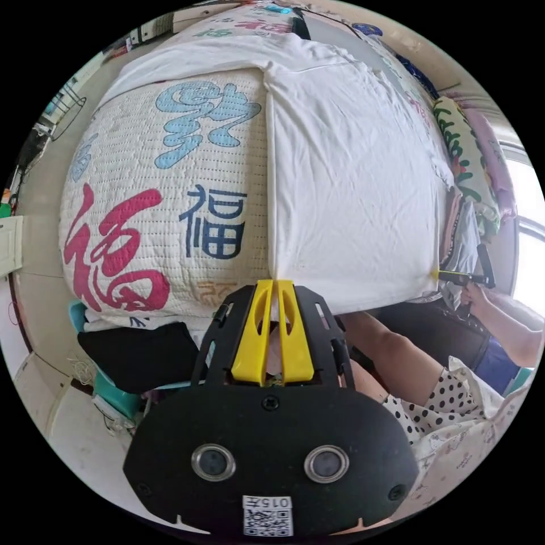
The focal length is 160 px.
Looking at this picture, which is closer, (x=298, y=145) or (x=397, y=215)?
(x=298, y=145)

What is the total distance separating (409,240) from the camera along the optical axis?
35.8 cm

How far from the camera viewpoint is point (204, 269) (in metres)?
0.23

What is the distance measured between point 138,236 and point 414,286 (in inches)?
28.49

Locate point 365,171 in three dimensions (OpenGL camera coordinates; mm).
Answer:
(185, 221, -254)

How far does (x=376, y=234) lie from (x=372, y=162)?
0.536 feet

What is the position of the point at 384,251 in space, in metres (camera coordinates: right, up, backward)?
(0.256, 0.063, -0.325)

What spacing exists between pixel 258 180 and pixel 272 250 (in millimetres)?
112

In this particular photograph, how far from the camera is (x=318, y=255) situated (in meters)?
0.27

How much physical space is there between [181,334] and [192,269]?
0.29 m

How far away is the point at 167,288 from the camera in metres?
0.22

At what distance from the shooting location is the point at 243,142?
19.7cm

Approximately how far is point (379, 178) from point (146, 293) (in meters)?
0.50

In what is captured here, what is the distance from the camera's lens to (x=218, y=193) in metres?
0.20

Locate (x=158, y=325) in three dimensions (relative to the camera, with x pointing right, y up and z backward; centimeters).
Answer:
(-32.0, -12.6, -34.9)

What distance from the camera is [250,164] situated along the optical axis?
0.682 ft

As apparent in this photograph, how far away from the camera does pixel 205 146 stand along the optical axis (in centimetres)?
18.1

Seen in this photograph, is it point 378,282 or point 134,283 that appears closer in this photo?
point 134,283

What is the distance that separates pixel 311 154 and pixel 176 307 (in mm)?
358

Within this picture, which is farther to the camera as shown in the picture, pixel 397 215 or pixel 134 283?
pixel 397 215

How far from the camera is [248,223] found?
228 mm
